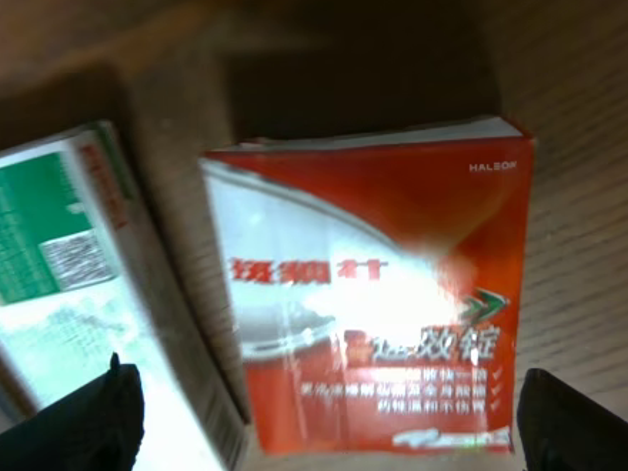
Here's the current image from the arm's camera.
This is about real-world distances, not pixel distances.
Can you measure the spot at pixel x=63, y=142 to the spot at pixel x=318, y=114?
About 6.2 cm.
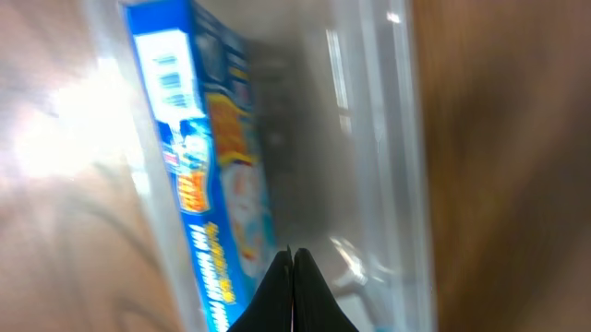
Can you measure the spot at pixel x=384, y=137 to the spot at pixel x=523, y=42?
About 13.3 cm.
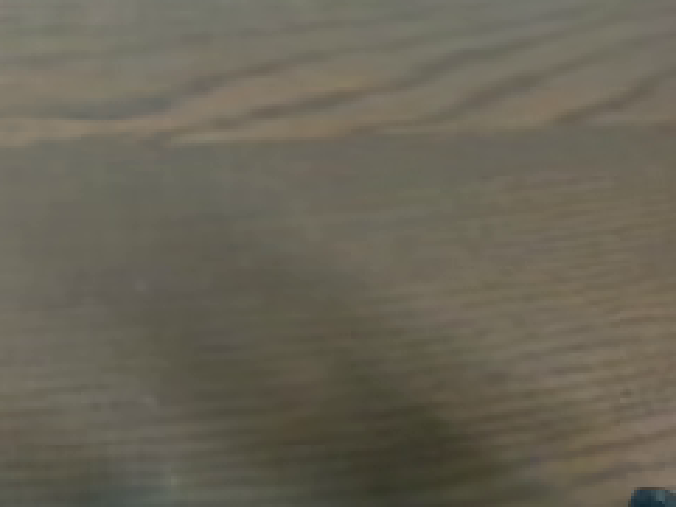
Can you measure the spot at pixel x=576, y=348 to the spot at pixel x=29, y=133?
About 19.0 cm.
